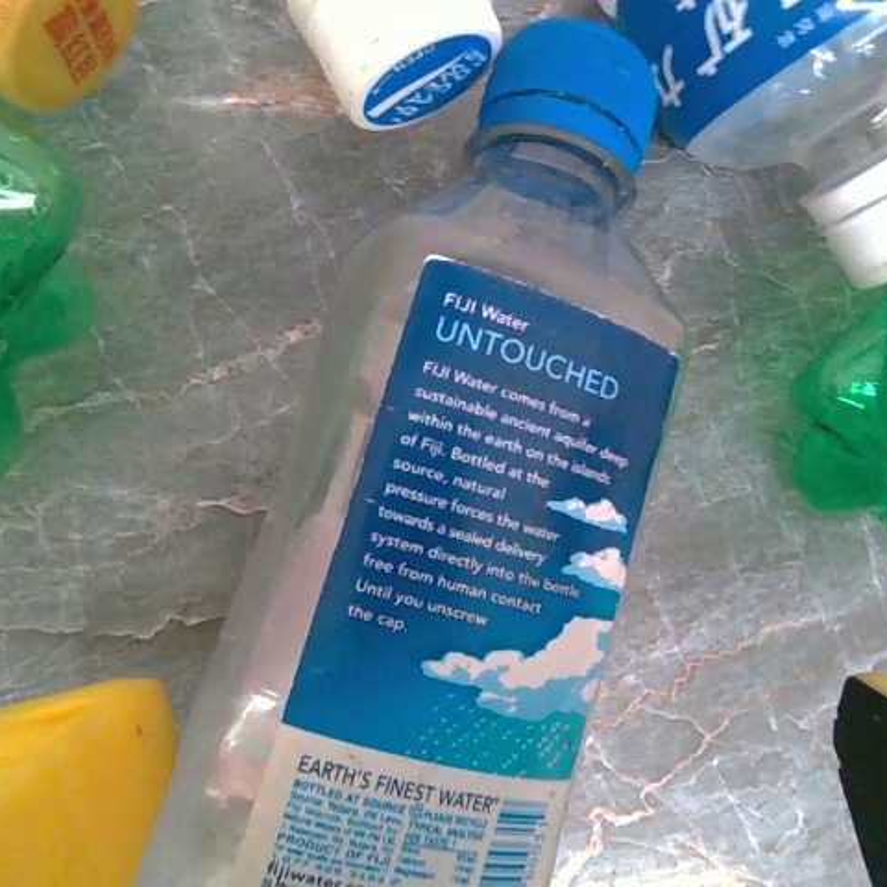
Q1. If the yellow cap at 43,54 were pushed a little toward the left edge of the frame, would it get farther from the centre?
A1. Yes

Q2. For someone behind the camera facing the same way, is the yellow cap at 43,54 on their left-hand side?
A2. Yes

